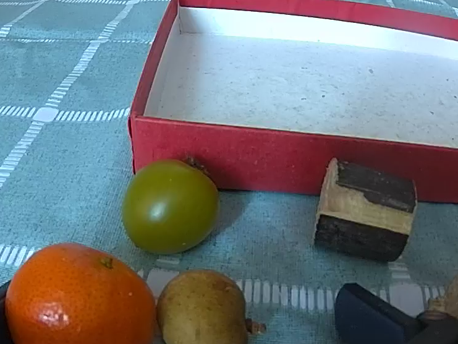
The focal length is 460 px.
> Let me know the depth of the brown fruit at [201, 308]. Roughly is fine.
12 cm
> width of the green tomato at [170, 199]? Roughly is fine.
3 cm
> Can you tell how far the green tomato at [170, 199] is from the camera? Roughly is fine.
16 cm
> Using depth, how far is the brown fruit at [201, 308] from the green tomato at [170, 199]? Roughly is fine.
4 cm
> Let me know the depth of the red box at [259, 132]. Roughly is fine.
17 cm
